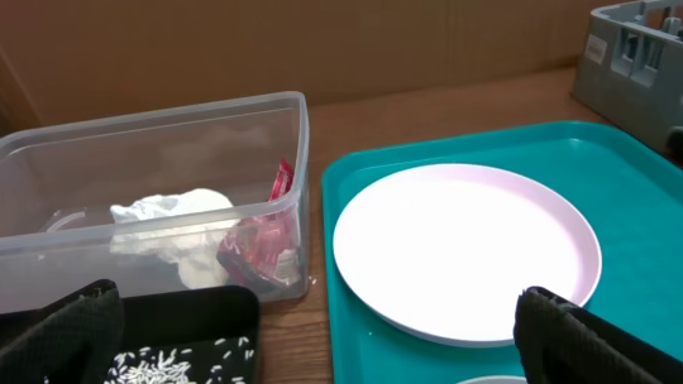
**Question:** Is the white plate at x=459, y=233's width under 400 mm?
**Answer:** yes

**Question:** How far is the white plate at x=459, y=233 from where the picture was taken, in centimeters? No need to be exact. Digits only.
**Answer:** 33

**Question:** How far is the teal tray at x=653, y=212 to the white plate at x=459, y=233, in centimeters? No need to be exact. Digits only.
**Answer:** 15

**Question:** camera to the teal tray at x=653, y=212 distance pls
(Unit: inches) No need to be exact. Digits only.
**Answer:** 13

